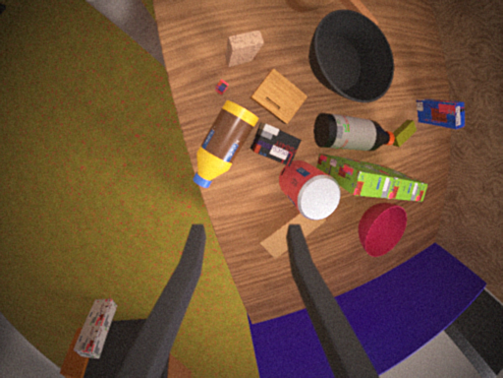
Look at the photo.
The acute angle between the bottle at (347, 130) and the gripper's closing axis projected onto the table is 1 deg.
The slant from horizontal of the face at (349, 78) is 0 deg.
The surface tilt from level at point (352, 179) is 89 deg.
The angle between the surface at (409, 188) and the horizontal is 0 deg.
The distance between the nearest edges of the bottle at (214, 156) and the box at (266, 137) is 1 centimetre.
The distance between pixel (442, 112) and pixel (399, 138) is 13 centimetres.
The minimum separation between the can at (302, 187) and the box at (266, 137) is 1 centimetre.
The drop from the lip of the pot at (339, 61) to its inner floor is 7 centimetres.
